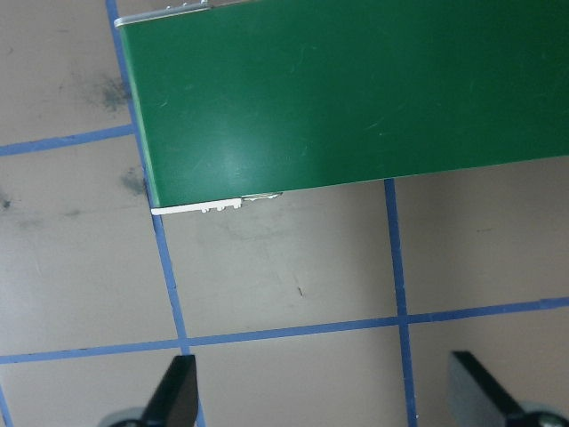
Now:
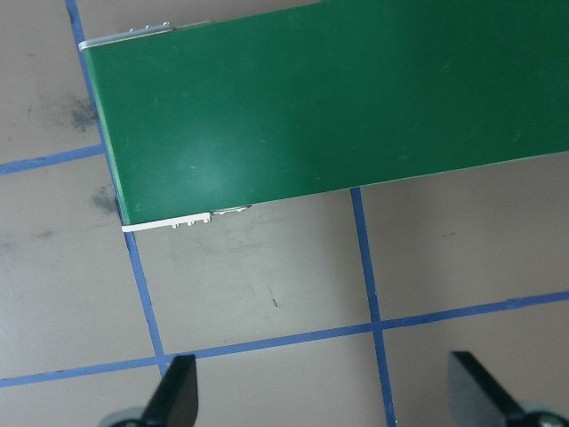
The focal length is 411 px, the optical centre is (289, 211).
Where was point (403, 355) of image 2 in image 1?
[428, 350]
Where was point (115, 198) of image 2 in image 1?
[144, 180]
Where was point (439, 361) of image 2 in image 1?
hidden
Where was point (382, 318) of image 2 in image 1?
[409, 312]
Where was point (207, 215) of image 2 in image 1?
[238, 201]
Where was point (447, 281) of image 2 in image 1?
[479, 278]
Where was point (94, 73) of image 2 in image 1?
[129, 51]
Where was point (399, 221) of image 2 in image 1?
[432, 215]
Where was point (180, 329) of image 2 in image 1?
[204, 313]
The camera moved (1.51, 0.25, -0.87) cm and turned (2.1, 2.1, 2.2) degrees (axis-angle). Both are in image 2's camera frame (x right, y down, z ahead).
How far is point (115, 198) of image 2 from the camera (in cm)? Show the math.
Match in image 1: (144, 180)
Lens distortion: small
With the camera's turn undone = (144, 180) rotated by (-2.1, -2.1, -2.2) degrees = (126, 201)
Parallax in x = 126 - 115 = 11 px
Pixels from centre = 126 - 289 = -163 px
Depth = (focal length * move right - pixels from centre * move ahead) / parallax = (411 * 1.51 - (-163) * (-0.87)) / 11 = (620.61 - 141.81) / 11 = 478.8 / 11 = 43.5 cm
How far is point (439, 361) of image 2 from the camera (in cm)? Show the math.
Match in image 1: hidden, so can't triangulate
Depth: about 44.5 cm
